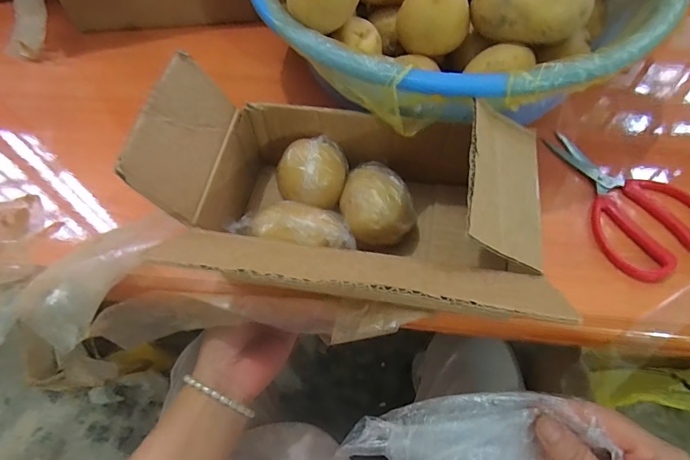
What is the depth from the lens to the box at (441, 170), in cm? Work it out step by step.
Opposite edges: (117, 161), (543, 234)
Real span parallel to the image plane ≈ 28.4 cm
Span in pixels = √((543 - 117)² + (234 - 161)²) = 432 px
Focal length ≈ 430 px
Distance from the camera = focal length × real span / span in pixels = 430 × 28.4 / 432 = 28.3 cm
